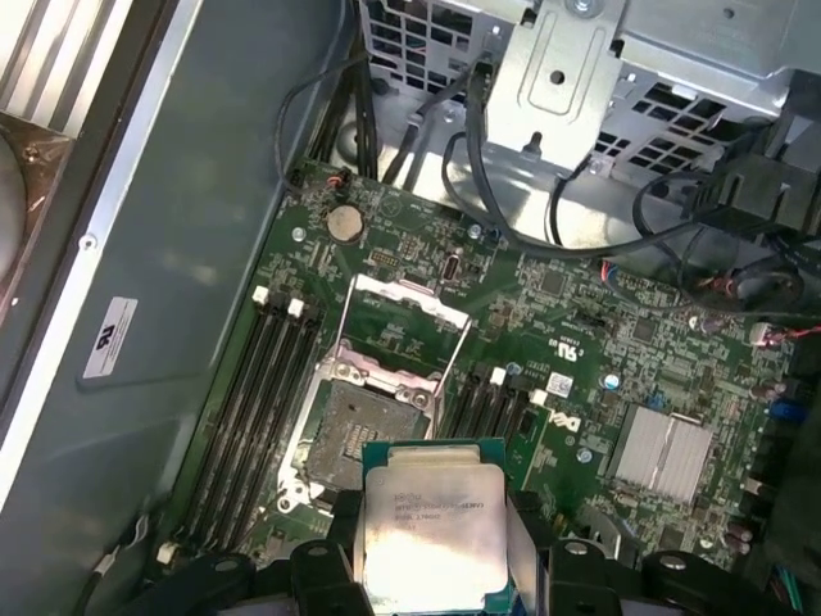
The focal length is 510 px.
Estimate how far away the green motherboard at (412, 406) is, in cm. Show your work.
Real size ≈ 29.9 cm
Opposite edges: (227, 345), (731, 513)
Size in the image = √((731 - 227)² + (513 - 345)²) = 531 px
Distance = focal length × real size / size in the image = 510 × 29.9 / 531 = 28.7 cm
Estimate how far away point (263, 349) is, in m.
0.285
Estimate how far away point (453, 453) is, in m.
0.161
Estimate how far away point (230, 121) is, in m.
0.199
